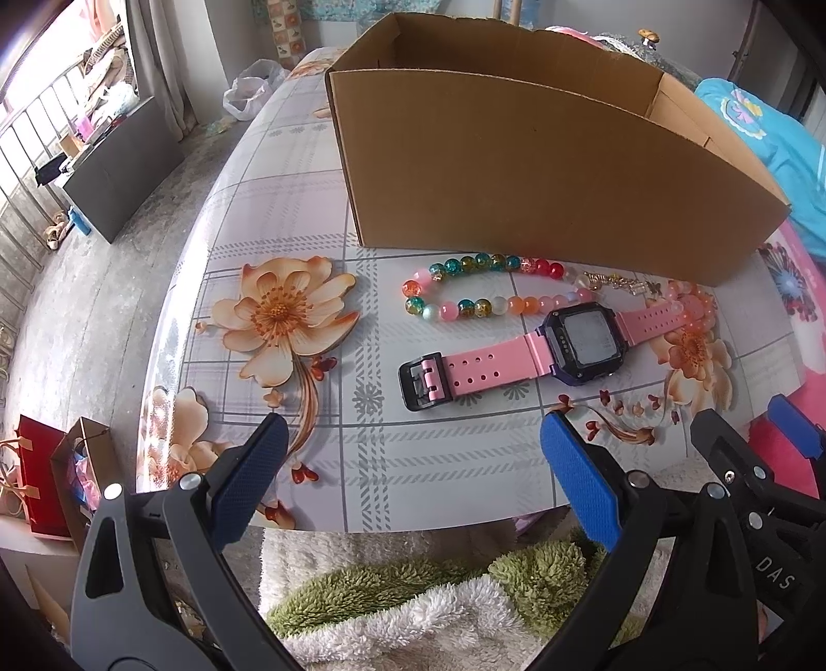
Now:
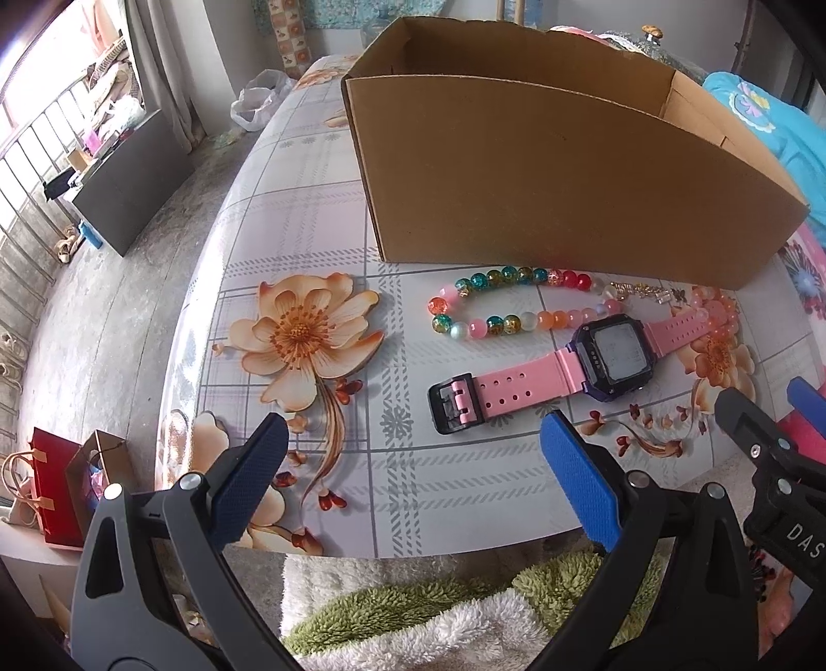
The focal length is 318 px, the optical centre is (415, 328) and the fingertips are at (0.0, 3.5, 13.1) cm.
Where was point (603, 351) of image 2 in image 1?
[572, 336]
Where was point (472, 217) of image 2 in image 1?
[444, 204]
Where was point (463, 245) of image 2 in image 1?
[438, 232]
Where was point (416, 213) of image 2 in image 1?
[391, 200]
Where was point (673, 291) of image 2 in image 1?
[649, 284]
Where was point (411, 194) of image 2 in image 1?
[385, 181]
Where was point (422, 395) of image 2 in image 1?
[393, 373]
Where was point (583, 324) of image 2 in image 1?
[553, 310]
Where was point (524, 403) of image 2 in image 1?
[492, 383]
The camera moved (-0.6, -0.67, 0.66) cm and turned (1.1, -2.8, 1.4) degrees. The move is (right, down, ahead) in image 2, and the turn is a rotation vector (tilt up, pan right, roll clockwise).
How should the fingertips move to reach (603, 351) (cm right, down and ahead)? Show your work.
In image 1: (572, 336)
Lens distortion: too large to triangulate
Depth by eye ≈ 13.9 cm
Right of the camera ≈ 9.4 cm
Down from the camera ≈ 1.2 cm
From the fingertips = (right, down, depth) - fingertips = (9.4, 1.2, 13.9) - (0.0, 3.5, 13.1) = (9.4, -2.3, 0.8) cm
Would the fingertips close on that exact spot? no
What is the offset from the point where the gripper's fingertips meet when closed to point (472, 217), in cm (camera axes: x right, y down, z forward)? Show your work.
In image 1: (444, 204)
Lens distortion: too large to triangulate
Depth by eye ≈ 14.7 cm
Right of the camera ≈ 2.8 cm
Down from the camera ≈ -5.4 cm
From the fingertips = (right, down, depth) - fingertips = (2.8, -5.4, 14.7) - (0.0, 3.5, 13.1) = (2.8, -8.9, 1.6) cm
Would the fingertips close on that exact spot? no
